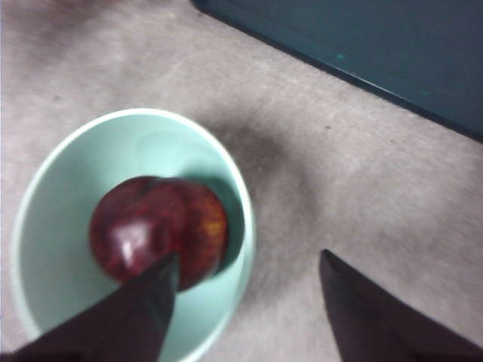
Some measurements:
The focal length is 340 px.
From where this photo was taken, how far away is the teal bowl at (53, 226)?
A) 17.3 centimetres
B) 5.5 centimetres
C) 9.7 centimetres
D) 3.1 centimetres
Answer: A) 17.3 centimetres
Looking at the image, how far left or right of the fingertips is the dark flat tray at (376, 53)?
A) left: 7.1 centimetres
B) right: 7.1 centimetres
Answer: B) right: 7.1 centimetres
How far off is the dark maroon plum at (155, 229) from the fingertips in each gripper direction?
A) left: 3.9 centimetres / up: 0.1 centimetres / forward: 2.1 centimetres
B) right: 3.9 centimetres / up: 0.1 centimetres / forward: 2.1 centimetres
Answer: A) left: 3.9 centimetres / up: 0.1 centimetres / forward: 2.1 centimetres
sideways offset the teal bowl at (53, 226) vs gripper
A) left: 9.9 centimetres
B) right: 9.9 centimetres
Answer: A) left: 9.9 centimetres
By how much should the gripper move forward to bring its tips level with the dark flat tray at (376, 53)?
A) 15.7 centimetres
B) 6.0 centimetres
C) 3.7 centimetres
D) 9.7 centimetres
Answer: D) 9.7 centimetres
